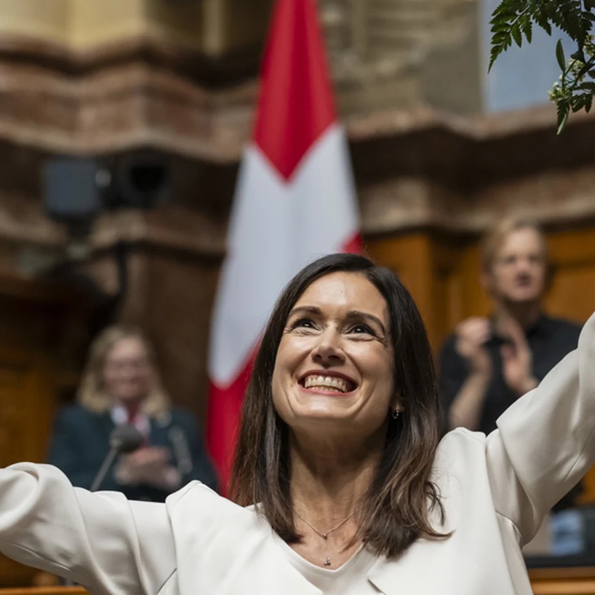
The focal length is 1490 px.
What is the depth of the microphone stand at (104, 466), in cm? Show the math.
Opposite edges: (117, 444), (94, 491)
Real size across the line of sight: about 10.7 cm
Size in the image = sqrt((117 - 94)^2 + (491 - 444)^2) = 52 px
Depth = focal length * real size / size in the image = 1490 * 10.7 / 52 = 306.6 cm
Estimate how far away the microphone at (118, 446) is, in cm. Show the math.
Opposite edges: (142, 433), (89, 488)
Real size across the line of sight: about 16.9 cm
Size in the image = sqrt((142 - 89)^2 + (488 - 433)^2) = 76 px
Depth = focal length * real size / size in the image = 1490 * 16.9 / 76 = 331.3 cm
